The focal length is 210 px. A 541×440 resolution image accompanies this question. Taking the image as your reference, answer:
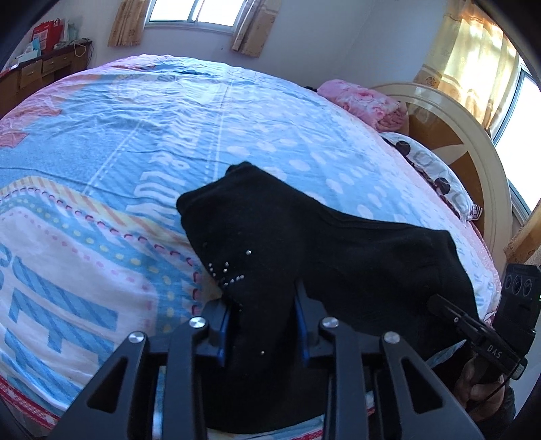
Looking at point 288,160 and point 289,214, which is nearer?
point 289,214

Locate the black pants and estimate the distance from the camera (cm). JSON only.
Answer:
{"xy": [304, 237], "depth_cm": 13.3}

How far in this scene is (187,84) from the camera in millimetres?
425

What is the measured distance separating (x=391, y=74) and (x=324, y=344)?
208.3 cm

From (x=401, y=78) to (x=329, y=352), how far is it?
78.13 inches

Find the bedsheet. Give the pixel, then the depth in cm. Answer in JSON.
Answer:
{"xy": [118, 135], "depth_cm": 20.1}

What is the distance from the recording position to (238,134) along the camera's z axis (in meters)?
0.30

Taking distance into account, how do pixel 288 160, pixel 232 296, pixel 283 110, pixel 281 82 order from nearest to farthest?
pixel 232 296 < pixel 288 160 < pixel 283 110 < pixel 281 82

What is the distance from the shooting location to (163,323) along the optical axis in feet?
0.36

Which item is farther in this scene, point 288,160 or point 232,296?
point 288,160

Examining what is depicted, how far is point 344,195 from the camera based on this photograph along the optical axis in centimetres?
27.8

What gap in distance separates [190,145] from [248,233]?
0.619 ft

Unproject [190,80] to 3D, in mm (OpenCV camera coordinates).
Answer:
(-215, -436, 454)

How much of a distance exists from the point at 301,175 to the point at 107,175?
0.24 m

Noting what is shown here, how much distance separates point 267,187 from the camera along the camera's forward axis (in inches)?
5.24

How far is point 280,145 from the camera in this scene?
1.037ft

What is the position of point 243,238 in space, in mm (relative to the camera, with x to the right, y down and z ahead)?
(-11, 4, 104)

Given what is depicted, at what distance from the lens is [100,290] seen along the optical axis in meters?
0.10

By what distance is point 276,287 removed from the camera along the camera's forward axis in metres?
0.10
